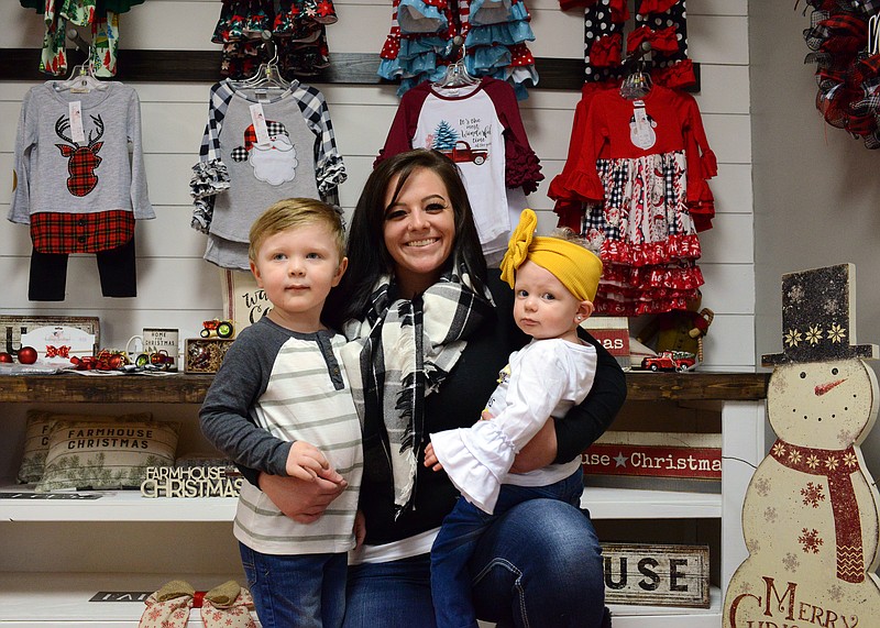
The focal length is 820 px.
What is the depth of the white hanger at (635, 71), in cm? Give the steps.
Opposite edges: (644, 41), (633, 101)
True size ~ 20.3 cm
Apparent size = sqrt((644 - 633)**2 + (101 - 41)**2) = 61 px
Distance = focal length * true size / apparent size = 820 * 20.3 / 61 = 272.9 cm
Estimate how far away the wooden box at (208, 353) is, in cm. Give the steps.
Opposite edges: (184, 342), (233, 342)
True size ~ 14.6 cm
Apparent size = 233 - 184 = 49 px
Distance = focal length * true size / apparent size = 820 * 14.6 / 49 = 244.3 cm
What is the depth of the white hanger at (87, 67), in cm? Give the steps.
Opposite edges: (80, 30), (72, 92)
True size ~ 20.7 cm
Apparent size = sqrt((80 - 72)**2 + (92 - 30)**2) = 63 px
Distance = focal length * true size / apparent size = 820 * 20.7 / 63 = 269.4 cm
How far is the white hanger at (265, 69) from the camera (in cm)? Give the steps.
Opposite edges: (266, 30), (265, 88)
True size ~ 19.3 cm
Apparent size = sqrt((266 - 265)**2 + (88 - 30)**2) = 58 px
Distance = focal length * true size / apparent size = 820 * 19.3 / 58 = 272.9 cm
